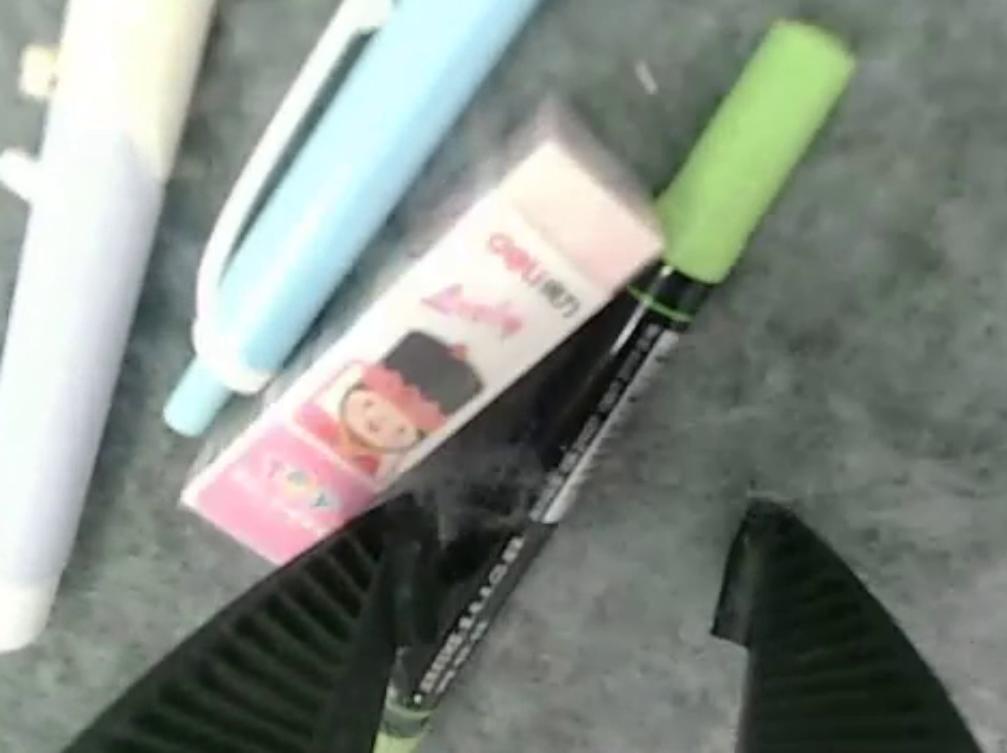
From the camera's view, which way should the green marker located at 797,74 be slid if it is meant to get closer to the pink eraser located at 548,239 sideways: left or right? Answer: left
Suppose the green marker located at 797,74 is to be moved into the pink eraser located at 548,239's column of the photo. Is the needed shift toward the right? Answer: no
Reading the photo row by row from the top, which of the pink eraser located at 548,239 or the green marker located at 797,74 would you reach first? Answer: the green marker
